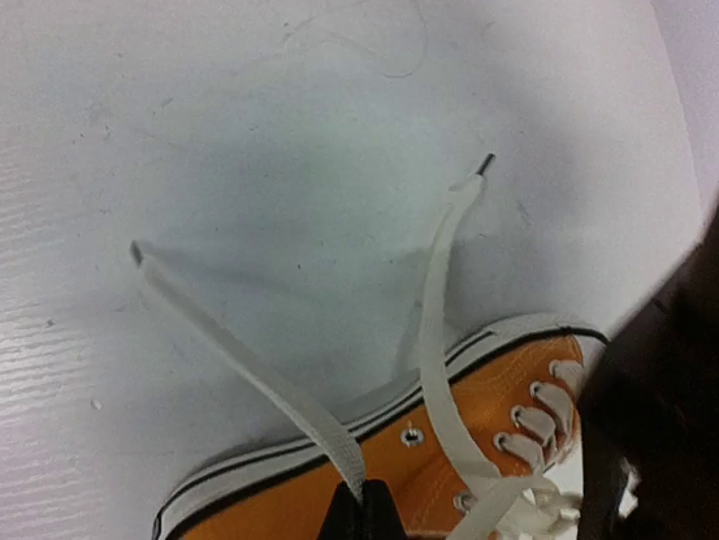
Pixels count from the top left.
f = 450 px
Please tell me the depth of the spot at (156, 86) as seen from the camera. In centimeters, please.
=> 14.8 cm.
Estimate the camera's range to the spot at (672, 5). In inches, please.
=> 17.3 in.
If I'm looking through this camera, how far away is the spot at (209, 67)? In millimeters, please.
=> 158 mm.
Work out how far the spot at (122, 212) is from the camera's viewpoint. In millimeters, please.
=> 142 mm.
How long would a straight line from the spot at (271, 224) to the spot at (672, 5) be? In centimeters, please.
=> 64.0 cm.
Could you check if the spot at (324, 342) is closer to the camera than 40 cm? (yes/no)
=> Yes.
